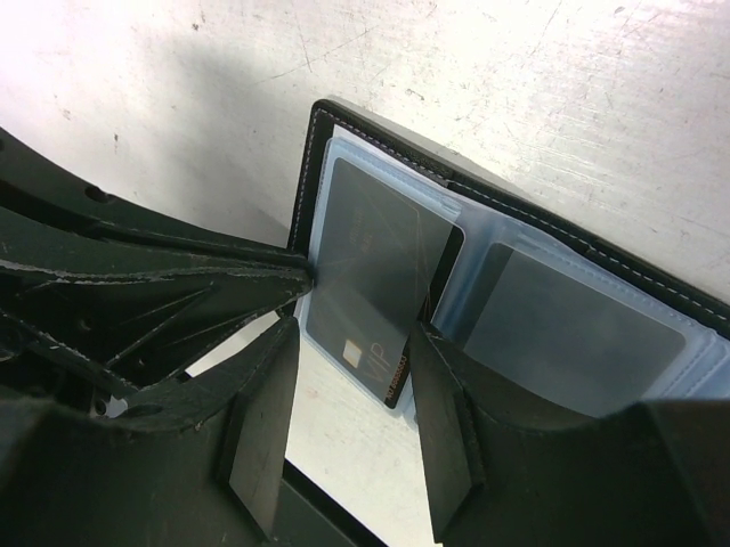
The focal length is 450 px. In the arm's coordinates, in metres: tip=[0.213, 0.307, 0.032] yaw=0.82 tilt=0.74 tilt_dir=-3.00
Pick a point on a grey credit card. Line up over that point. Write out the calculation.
Grey credit card: at (386, 255)
Spot straight below the gripper: (385, 305)
Gap right in the image ≈ -0.001 m
Gap up in the image ≈ 0.019 m
Image right, in the arm's axes = (cos(yaw), sin(yaw)) = (cos(0.82), sin(0.82)) = (0.682, 0.731)
Image up, in the arm's axes = (-sin(yaw), cos(yaw)) = (-0.731, 0.682)
Move = gap right · image right + gap up · image up = -0.001 · (0.682, 0.731) + 0.019 · (-0.731, 0.682) = (-0.015, 0.012) m
New position = tip + move = (0.213, 0.307) + (-0.015, 0.012) = (0.198, 0.319) m
Distance to move = √((-0.015)² + 0.012²) = 0.019 m
Lined up already (within 0.02 m)? 0.019 < 0.02, so yes
